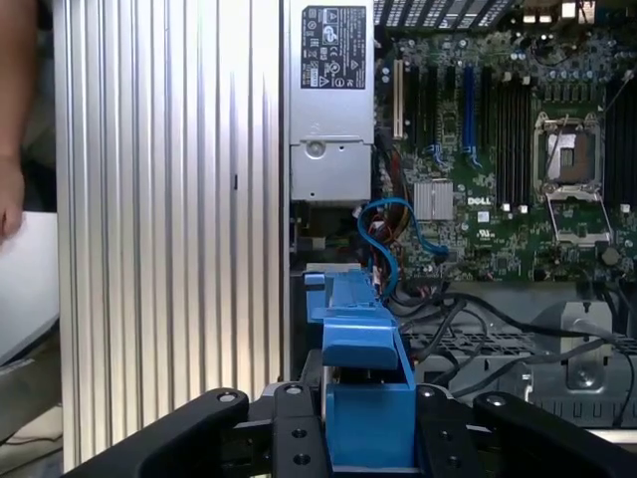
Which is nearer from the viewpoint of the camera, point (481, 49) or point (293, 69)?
point (293, 69)

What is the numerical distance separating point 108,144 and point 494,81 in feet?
1.482

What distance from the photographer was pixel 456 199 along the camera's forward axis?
17.67 inches

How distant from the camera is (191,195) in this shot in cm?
47.0

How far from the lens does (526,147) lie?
445 millimetres

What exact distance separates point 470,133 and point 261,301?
1.008 ft

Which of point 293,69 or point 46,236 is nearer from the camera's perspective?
point 293,69

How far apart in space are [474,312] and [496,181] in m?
0.154

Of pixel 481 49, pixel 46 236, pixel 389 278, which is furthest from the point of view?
pixel 46 236

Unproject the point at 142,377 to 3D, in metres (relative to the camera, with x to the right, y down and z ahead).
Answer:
(-0.211, 0.161, 0.473)

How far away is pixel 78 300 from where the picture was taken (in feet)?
1.549

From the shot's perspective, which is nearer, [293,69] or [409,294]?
[293,69]

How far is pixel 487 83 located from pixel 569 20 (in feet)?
0.345

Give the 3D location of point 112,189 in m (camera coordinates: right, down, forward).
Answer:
(-0.244, -0.065, 0.466)

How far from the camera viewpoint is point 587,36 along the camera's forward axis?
43.6cm

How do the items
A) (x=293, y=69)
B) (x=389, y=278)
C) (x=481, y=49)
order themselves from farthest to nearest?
(x=481, y=49)
(x=389, y=278)
(x=293, y=69)

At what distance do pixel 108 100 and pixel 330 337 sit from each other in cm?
47.0

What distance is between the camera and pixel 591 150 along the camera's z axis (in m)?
0.446

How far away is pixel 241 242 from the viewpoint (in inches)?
18.64

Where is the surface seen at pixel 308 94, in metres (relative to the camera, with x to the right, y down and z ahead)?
(-0.007, -0.115, 0.301)

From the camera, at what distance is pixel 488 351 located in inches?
15.55

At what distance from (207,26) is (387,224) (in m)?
0.320

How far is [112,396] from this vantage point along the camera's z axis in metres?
0.474
